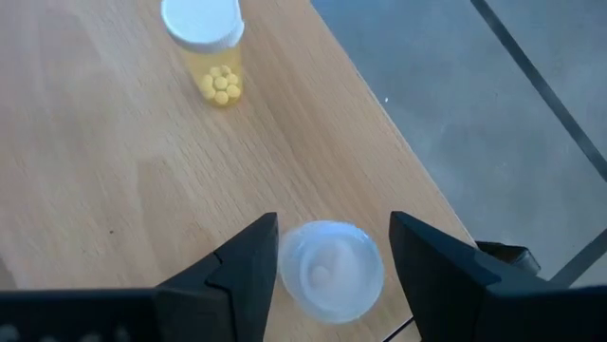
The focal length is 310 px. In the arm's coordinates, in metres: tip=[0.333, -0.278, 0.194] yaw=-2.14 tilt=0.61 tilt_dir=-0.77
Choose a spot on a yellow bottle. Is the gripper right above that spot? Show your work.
Yellow bottle: at (211, 49)
Going straight down, the gripper lands at: (339, 223)
Gap right in the picture: about -0.047 m
Gap up in the picture: about 0.058 m
Picture right, in the arm's axes = (cos(yaw), sin(yaw)) = (cos(-2.14), sin(-2.14)) = (-0.539, -0.842)
Picture up, in the arm's axes = (-sin(yaw), cos(yaw)) = (0.842, -0.539)
Move = gap right * picture right + gap up * picture up = -0.047 * (-0.539, -0.842) + 0.058 * (0.842, -0.539) = (0.074, 0.008) m
Goal = tip + move = (0.333, -0.278) + (0.074, 0.008) = (0.407, -0.270) m
Length of the move = sqrt(0.074^2 + 0.008^2) = 0.074 m
Lined up (within 0.02 m)? 0.074 >= 0.02, so no
